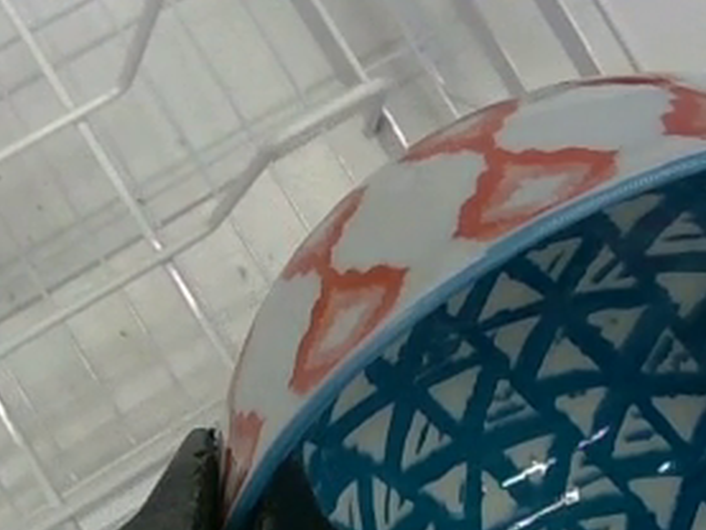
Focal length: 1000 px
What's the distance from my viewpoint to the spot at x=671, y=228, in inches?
It's 6 inches away.
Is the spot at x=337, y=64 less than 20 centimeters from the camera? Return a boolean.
False
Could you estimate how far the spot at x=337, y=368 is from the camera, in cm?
Somewhere near 11 centimeters.
